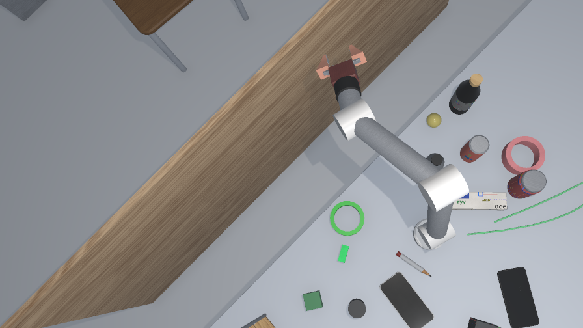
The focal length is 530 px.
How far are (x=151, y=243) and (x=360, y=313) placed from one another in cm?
69.6

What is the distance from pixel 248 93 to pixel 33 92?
1.661m

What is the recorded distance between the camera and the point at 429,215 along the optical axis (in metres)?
1.193

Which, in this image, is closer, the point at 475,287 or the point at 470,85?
the point at 470,85

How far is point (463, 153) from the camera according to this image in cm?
150.4

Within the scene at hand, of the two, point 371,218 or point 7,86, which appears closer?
point 371,218

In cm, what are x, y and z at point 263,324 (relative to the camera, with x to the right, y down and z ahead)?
(-8.1, 45.7, 152.4)

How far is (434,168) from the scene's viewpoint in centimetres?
103.7

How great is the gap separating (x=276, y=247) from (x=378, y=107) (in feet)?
2.500

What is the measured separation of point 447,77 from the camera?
2363 millimetres

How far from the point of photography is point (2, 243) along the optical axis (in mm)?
2470

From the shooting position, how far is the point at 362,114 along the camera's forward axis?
1.137 meters

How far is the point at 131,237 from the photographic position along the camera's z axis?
59.68 inches

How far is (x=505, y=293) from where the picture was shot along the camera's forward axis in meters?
1.467

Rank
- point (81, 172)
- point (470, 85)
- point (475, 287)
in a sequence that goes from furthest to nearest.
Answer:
point (81, 172) → point (475, 287) → point (470, 85)

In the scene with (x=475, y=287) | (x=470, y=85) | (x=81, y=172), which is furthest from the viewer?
(x=81, y=172)

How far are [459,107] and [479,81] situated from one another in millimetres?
163

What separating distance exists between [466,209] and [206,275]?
1.252m

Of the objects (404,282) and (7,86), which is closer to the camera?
(404,282)

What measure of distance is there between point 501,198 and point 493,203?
25mm

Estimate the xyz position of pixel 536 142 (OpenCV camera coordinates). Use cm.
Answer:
(68.2, -6.1, 148.8)

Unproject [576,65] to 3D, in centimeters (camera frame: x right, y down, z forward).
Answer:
(83.0, -28.8, 156.0)

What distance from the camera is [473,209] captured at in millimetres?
1517
